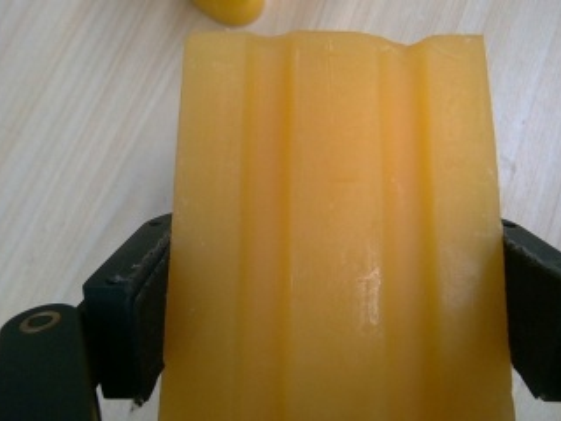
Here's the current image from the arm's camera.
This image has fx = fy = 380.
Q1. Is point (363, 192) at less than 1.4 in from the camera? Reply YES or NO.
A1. NO.

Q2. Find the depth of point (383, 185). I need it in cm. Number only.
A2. 7.7

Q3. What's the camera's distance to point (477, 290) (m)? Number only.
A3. 0.074

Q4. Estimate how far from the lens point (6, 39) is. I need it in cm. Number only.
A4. 19.1

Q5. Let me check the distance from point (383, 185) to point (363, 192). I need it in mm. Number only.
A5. 4

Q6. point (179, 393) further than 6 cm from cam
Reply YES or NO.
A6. YES.

